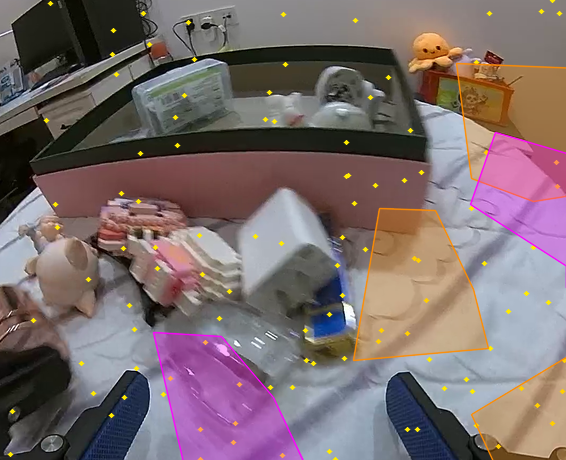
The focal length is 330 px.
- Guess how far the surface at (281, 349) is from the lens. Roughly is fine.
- approximately 121 millimetres
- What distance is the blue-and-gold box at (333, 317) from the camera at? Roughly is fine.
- approximately 129 millimetres
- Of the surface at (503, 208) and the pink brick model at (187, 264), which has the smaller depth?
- the pink brick model at (187, 264)
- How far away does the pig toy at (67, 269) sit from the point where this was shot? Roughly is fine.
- approximately 148 millimetres
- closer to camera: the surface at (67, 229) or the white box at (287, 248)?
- the white box at (287, 248)
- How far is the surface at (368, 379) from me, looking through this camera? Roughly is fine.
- approximately 118 millimetres
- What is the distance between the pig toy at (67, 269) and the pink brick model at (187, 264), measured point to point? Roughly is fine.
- approximately 77 millimetres
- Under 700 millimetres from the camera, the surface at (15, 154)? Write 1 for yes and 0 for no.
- 0
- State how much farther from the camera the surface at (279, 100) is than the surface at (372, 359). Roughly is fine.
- approximately 74 millimetres
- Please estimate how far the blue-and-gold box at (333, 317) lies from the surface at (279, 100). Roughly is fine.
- approximately 139 millimetres
